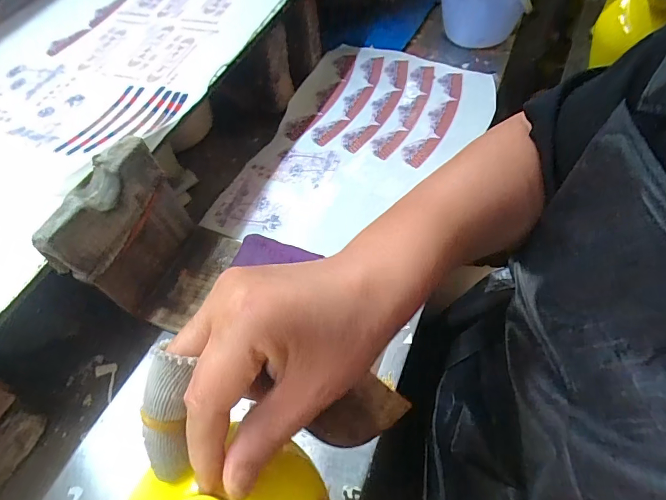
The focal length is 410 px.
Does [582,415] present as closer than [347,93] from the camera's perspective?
Yes

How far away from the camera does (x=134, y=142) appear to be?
342mm

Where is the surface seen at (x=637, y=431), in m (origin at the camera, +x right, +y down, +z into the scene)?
(0.149, 0.089, 0.199)

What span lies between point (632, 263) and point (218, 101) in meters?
0.493

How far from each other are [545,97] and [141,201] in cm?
34.1

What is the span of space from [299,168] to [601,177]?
373mm

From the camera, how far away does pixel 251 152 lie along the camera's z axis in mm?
584

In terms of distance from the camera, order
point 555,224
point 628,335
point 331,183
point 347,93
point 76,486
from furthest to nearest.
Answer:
point 347,93 > point 331,183 > point 76,486 > point 555,224 > point 628,335

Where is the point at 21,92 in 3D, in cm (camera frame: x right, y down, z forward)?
(-35.0, -17.7, 45.5)

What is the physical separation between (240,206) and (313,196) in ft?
0.299

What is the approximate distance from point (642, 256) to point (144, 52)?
51.6 cm

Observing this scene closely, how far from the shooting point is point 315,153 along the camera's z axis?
0.540 meters

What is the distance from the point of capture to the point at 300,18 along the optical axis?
536 mm

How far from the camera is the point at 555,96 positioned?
0.292m

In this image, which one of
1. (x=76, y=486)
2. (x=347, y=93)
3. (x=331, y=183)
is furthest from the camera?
(x=347, y=93)

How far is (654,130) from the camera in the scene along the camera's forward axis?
203mm

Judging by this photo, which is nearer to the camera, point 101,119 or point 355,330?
point 355,330

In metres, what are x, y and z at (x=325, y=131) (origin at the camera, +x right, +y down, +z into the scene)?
(-0.010, -0.165, 0.566)

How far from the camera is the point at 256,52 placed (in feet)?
1.581

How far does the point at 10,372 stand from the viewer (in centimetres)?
37.6

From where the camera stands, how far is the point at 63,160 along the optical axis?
39.0cm

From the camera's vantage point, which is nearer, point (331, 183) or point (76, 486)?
point (76, 486)
